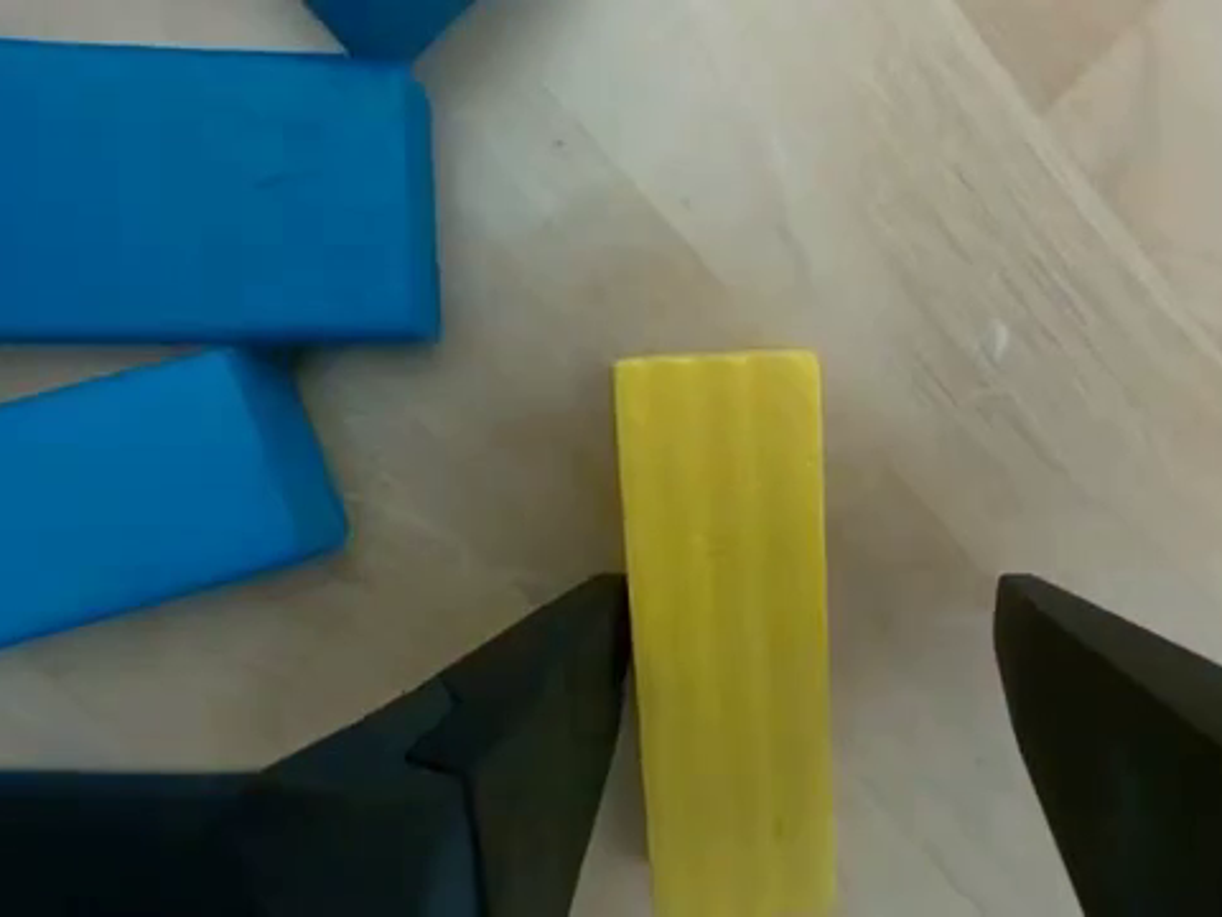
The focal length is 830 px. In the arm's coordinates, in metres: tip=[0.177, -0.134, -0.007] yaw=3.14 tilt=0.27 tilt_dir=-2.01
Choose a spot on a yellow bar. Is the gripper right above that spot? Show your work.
Yellow bar: at (724, 589)
Spot straight below the gripper: (815, 602)
Gap right in the picture ≈ -0.013 m
Gap up in the picture ≈ 0.005 m
Picture right, in the arm's axes = (cos(yaw), sin(yaw)) = (cos(3.14), sin(3.14)) = (-1.000, 0.002)
Picture up, in the arm's axes = (-sin(yaw), cos(yaw)) = (-0.002, -1.000)
Move = gap right × picture right + gap up × picture up = -0.013 × (-1.000, 0.002) + 0.005 × (-0.002, -1.000) = (0.013, -0.005) m
Goal = tip + move = (0.177, -0.134) + (0.013, -0.005) = (0.190, -0.139) m
Length of the move = √(0.013² + (-0.005)²) = 0.014 m
Lined up (within 0.02 m)? 0.014 < 0.02, so yes
